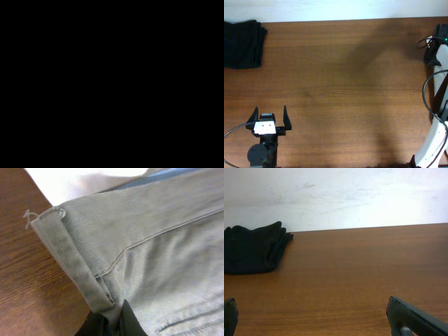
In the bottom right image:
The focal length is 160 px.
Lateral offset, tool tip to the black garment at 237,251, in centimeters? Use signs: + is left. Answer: 23.3
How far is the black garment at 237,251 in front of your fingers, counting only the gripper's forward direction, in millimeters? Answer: 347
